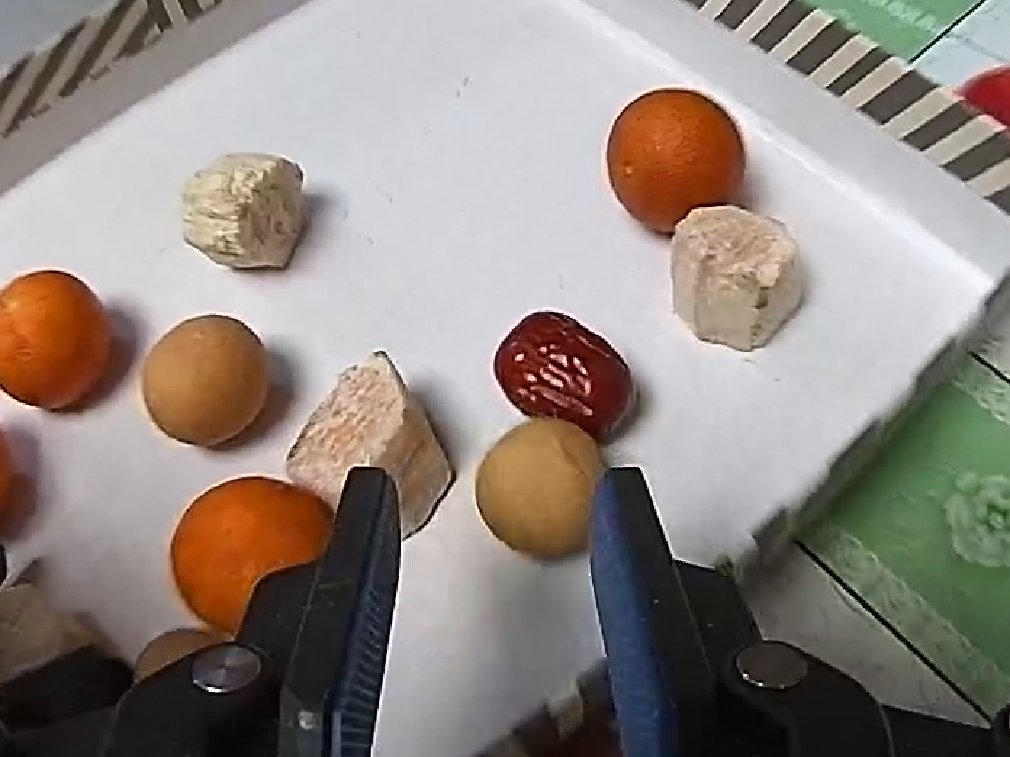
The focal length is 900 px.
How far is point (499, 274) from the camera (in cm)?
20.3
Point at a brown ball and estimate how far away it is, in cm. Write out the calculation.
Position in the image: (209, 370)
Endpoints: (204, 315), (204, 445)
Size in pixels = 445 − 315 = 130 px
Physical size ≈ 2.7 cm
Depth = focal length × physical size ÷ size in pixels = 900 × 2.7 ÷ 130 = 18.7 cm
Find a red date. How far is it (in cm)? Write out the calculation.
Position in the image: (556, 370)
Endpoints: (503, 339), (627, 413)
Size in pixels = √((627 − 503)² + (413 − 339)²) = 144 px
Physical size ≈ 2.8 cm
Depth = focal length × physical size ÷ size in pixels = 900 × 2.8 ÷ 144 = 17.5 cm
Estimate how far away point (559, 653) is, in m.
0.148
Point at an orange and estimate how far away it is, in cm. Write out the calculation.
Position in the image: (676, 154)
Endpoints: (612, 185), (734, 125)
Size in pixels = √((734 − 612)² + (185 − 125)²) = 136 px
Physical size ≈ 3.0 cm
Depth = focal length × physical size ÷ size in pixels = 900 × 3.0 ÷ 136 = 19.9 cm
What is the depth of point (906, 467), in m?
0.163
